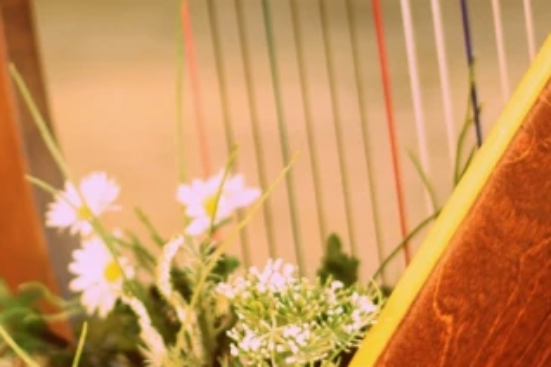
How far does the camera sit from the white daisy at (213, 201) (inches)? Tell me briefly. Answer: I'd estimate 22.2 in.
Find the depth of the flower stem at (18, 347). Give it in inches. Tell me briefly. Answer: About 20.8 in.
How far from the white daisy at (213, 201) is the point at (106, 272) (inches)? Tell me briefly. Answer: 2.1 in
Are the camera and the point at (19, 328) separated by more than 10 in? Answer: yes
